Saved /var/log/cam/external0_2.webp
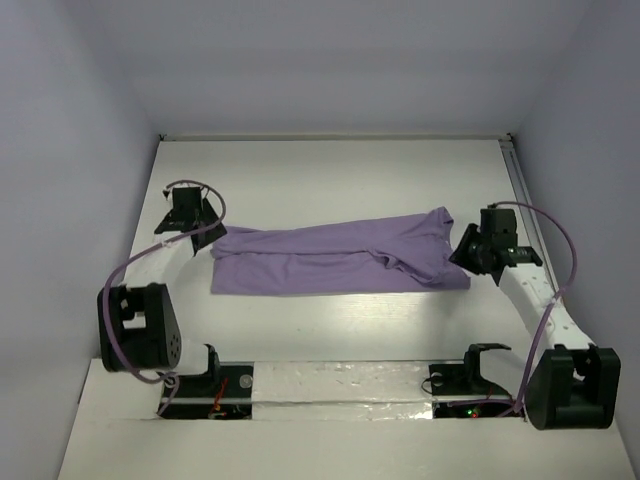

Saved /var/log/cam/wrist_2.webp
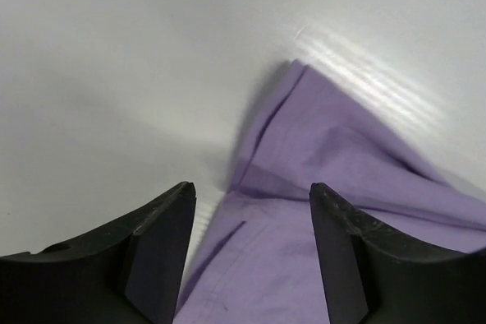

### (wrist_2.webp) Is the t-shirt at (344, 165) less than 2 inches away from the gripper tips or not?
No

